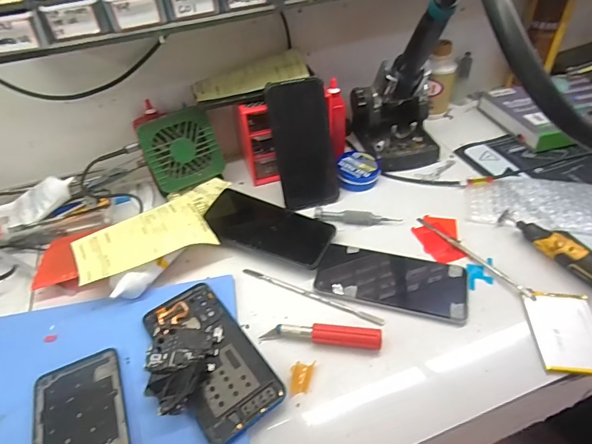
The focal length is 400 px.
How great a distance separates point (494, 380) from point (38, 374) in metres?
0.423

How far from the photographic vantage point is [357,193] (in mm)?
559

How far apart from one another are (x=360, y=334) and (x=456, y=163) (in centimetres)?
34.5

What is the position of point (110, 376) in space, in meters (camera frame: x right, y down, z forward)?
(-0.170, 0.142, 0.367)

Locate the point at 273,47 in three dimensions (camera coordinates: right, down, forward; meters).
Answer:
(-0.032, -0.251, 0.576)

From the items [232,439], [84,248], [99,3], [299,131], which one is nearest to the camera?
[232,439]

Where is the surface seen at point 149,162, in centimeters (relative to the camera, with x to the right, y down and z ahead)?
(-19.4, -7.9, 53.0)

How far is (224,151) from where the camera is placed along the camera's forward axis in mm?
659

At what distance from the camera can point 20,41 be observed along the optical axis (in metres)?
0.361

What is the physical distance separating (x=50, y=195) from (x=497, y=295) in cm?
55.8

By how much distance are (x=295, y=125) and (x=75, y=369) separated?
0.367 metres

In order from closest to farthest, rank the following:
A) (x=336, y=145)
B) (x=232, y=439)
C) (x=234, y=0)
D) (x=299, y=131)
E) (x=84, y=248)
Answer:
(x=232, y=439), (x=234, y=0), (x=84, y=248), (x=299, y=131), (x=336, y=145)

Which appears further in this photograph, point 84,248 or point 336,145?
point 336,145

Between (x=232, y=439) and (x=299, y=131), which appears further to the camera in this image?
(x=299, y=131)

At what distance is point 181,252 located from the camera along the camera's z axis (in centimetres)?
48.7

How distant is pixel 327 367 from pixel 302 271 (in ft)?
0.374

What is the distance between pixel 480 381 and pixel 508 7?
314 millimetres

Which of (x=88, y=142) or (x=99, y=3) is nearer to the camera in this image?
(x=99, y=3)

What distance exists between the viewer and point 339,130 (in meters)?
0.579

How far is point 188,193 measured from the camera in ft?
1.831

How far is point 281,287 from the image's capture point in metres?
0.448

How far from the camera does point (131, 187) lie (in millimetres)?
599

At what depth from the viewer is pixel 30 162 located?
0.571m
